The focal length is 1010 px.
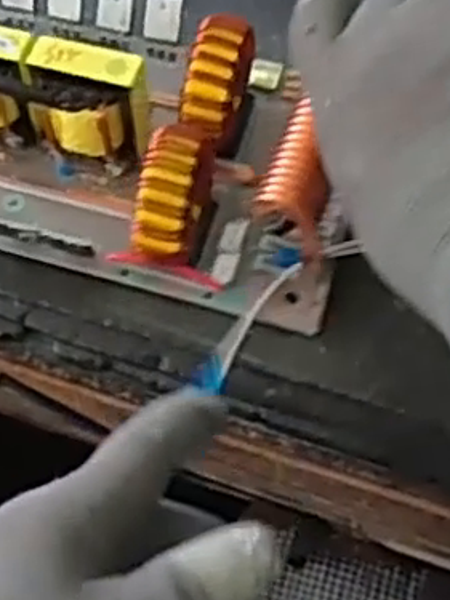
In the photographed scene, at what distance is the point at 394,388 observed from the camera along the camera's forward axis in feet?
1.28

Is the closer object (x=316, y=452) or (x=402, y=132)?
(x=402, y=132)

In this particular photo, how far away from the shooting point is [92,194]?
423 millimetres

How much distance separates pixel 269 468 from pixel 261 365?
2.86 inches

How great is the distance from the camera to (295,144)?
14.89 inches

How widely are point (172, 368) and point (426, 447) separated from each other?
10.1cm

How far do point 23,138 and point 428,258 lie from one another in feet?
0.65

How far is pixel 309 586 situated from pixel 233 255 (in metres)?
0.20

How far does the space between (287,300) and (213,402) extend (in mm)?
67

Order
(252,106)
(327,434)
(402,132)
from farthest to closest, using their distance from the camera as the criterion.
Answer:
(252,106) > (327,434) > (402,132)

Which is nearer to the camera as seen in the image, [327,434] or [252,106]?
[327,434]

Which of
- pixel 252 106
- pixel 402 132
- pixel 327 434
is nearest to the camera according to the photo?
pixel 402 132

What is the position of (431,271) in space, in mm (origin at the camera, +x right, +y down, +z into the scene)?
(61, -8, 305)

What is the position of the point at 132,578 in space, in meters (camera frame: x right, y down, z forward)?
(-0.026, 0.079, 0.285)

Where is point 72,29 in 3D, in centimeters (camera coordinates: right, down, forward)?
(-7.0, -12.4, 46.2)

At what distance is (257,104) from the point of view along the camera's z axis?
0.45m

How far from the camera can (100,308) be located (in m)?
0.40

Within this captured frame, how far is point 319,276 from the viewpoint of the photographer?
1.325 ft

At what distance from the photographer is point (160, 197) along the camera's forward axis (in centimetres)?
36.9

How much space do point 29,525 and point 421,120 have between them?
168 millimetres

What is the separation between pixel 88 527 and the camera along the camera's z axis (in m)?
0.29

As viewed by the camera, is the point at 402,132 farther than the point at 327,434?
No

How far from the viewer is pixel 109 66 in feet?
1.27
